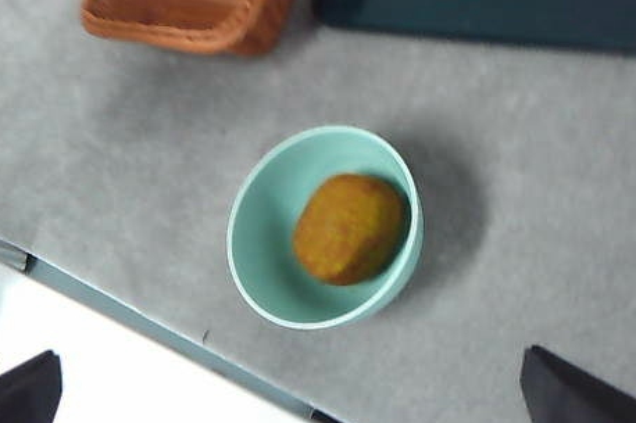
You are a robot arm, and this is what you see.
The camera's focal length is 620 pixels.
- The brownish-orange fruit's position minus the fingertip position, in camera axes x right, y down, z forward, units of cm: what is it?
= 3.2, -2.4, 23.0
